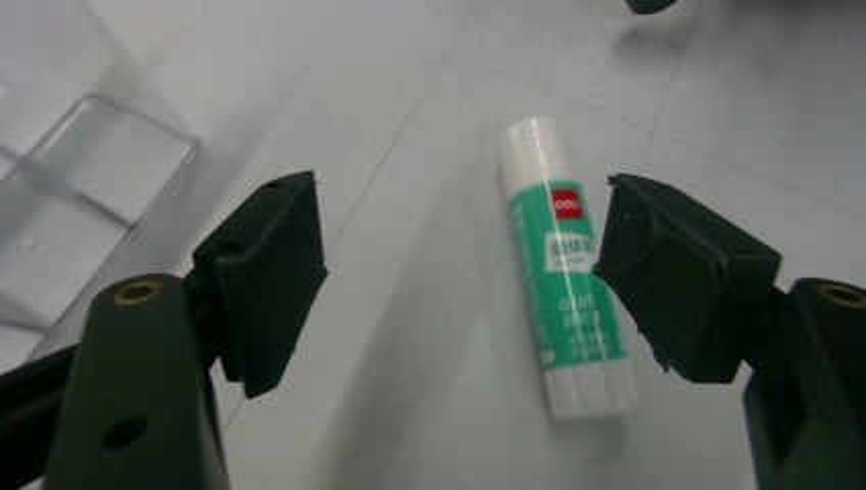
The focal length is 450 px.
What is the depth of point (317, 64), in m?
0.19
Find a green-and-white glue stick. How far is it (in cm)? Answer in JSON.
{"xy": [581, 352], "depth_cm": 12.7}
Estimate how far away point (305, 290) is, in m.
0.10
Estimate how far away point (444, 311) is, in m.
0.15
